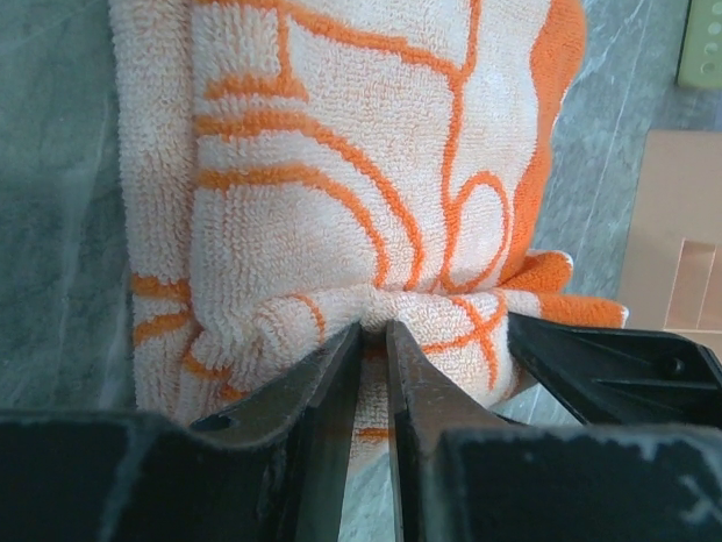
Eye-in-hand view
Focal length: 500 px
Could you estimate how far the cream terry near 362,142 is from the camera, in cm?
12.8
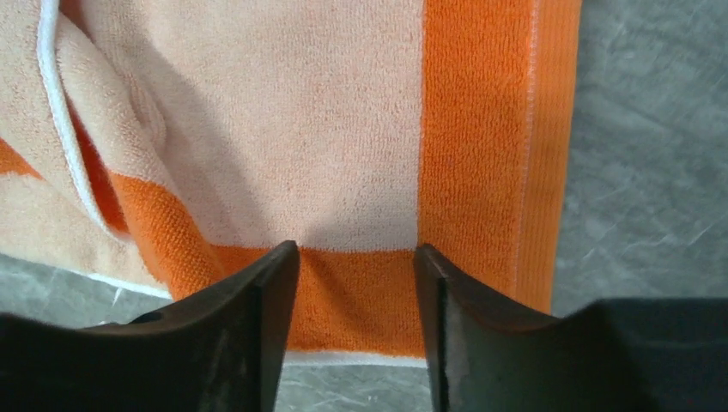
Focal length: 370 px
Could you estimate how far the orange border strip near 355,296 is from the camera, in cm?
15.5
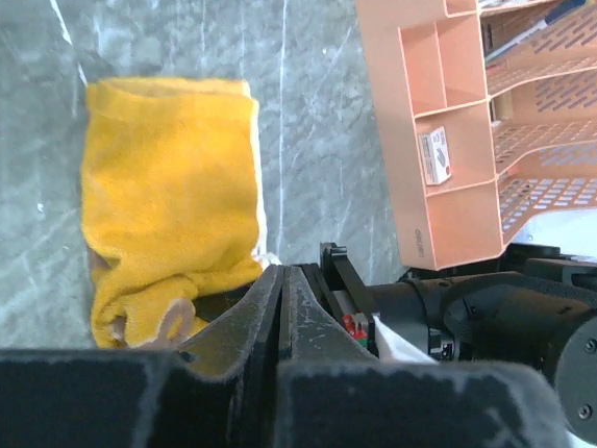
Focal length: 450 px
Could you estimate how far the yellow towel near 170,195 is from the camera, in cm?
27.5
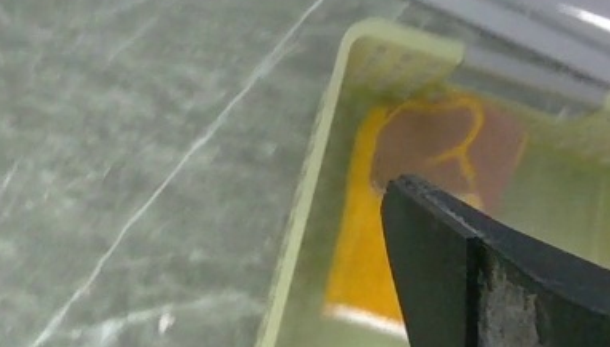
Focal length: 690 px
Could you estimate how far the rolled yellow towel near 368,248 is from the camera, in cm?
38.2
